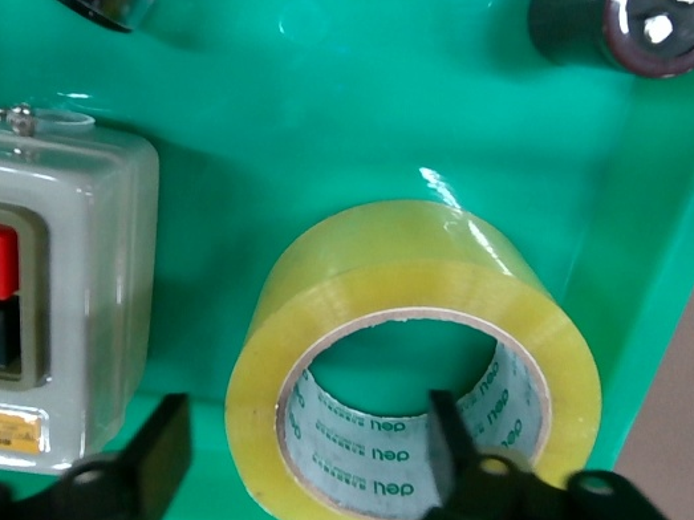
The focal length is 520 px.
To center the green tray at pixel (312, 92) on the gripper's axis, what sideways and vertical motion is required in millimeters? Return JSON. Use signs: + is right and down.

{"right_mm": 1, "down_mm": -101}

What's the approach distance from the fingertips to the green tray at pixel (312, 92) in millimeters? Return JSON.

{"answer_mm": 7}

